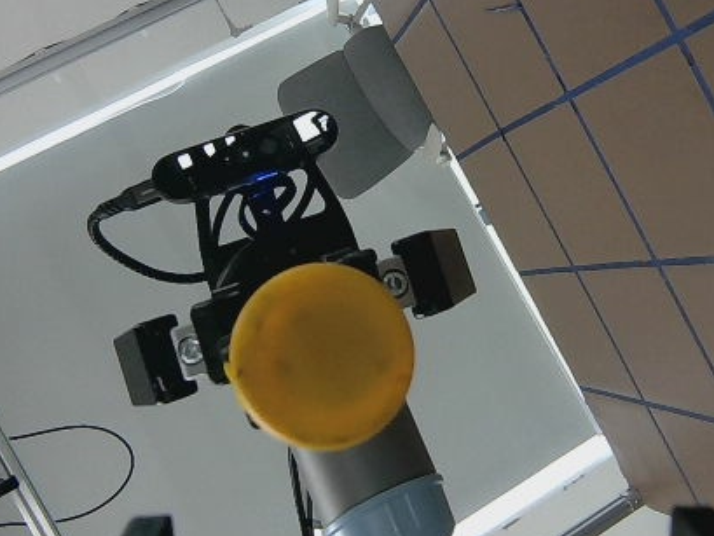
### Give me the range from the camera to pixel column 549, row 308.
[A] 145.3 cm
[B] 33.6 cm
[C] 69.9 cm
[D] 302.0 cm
A

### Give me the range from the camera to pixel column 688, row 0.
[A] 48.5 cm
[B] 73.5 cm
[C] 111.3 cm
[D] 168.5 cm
B

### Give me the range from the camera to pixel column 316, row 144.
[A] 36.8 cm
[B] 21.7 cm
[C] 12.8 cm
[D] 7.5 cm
A

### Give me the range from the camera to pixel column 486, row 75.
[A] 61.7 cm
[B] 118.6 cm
B

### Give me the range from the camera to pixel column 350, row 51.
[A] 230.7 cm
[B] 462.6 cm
A

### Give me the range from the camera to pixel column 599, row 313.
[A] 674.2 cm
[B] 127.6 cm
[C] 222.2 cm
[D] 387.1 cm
B

